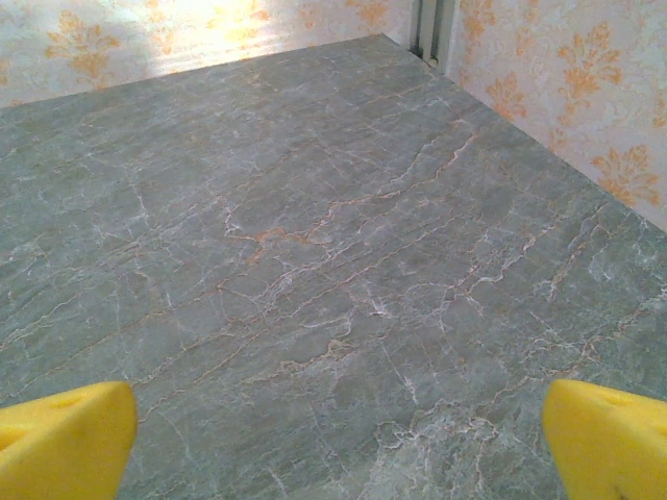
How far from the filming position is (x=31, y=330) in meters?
0.197

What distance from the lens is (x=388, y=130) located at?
310 mm

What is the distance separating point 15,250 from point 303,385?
19.4 centimetres

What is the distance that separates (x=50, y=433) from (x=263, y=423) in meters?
0.104

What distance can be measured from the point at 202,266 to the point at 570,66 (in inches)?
12.51

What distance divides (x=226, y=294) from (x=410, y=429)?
109 millimetres

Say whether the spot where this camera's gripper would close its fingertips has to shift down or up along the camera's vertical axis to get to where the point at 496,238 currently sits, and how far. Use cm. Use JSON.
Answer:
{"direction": "up", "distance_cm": 4.0}

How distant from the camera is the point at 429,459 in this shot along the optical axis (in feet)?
0.494

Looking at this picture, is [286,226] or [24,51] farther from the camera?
[24,51]

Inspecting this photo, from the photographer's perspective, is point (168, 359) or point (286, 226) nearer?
point (168, 359)

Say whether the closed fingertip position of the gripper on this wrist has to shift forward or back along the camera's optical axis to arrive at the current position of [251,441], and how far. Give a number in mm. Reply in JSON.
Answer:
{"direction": "forward", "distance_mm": 64}

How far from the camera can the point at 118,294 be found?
0.691 ft

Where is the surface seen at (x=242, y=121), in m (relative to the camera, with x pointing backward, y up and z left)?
(-0.329, 0.101, 0.077)

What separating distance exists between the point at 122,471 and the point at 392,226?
179 mm

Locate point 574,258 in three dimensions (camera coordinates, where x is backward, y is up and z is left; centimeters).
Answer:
(-21.5, -0.6, -12.6)

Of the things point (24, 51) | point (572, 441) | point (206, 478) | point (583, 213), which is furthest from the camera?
point (24, 51)

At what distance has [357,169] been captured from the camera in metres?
0.277

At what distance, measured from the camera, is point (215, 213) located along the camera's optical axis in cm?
25.2

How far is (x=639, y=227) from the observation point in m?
0.229

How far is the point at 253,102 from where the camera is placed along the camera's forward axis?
0.350 meters

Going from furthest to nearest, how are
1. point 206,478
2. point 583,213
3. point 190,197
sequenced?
point 190,197
point 583,213
point 206,478

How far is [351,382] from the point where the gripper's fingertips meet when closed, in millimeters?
83

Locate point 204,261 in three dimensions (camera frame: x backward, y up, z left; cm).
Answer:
(-22.4, -0.8, 7.3)

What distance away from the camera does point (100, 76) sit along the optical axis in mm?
380

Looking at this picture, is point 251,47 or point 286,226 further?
point 251,47

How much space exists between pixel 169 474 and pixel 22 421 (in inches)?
3.75

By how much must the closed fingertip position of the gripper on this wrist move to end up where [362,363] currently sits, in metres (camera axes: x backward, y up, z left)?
(-0.086, -0.016, -0.010)
